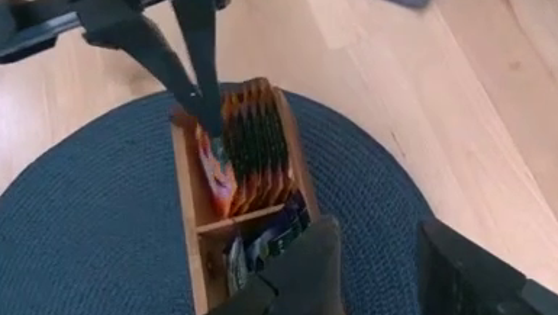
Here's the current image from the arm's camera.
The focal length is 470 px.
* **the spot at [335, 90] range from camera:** 365 mm
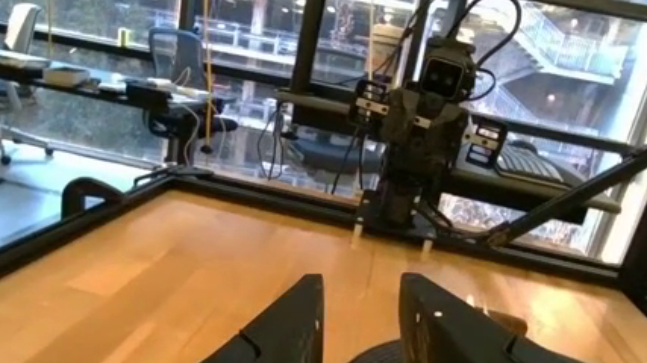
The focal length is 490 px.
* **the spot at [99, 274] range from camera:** 481 mm
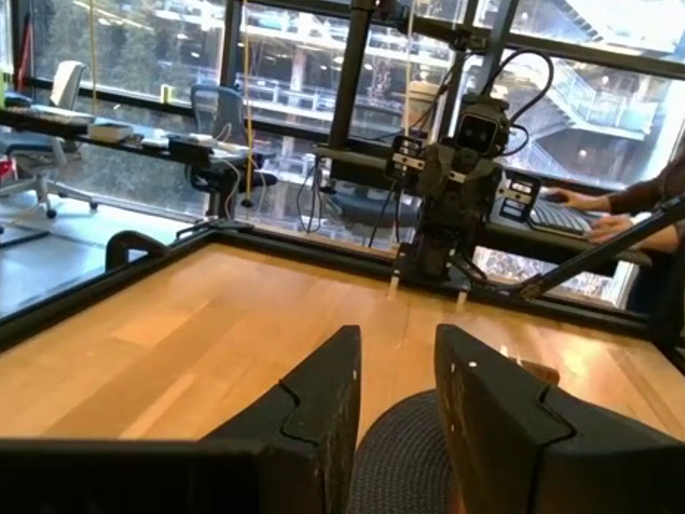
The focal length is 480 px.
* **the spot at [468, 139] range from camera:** 599 mm
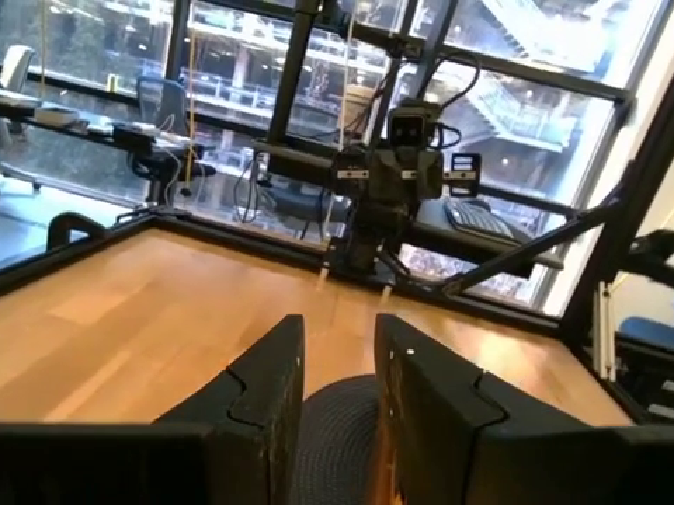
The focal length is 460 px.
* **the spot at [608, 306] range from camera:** 721 mm
